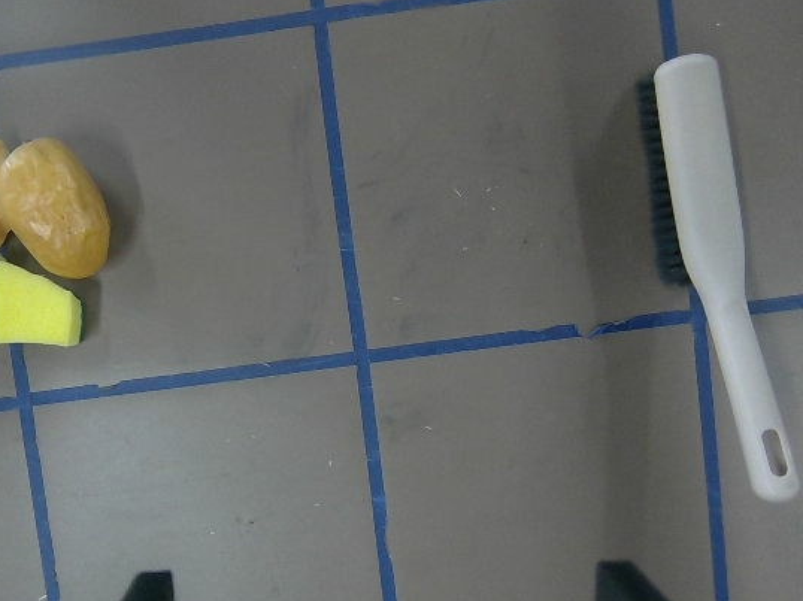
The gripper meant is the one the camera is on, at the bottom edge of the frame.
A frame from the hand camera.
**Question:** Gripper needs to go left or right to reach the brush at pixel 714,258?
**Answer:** Right.

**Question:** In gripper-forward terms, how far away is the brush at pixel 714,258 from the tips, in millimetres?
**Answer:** 278 mm.

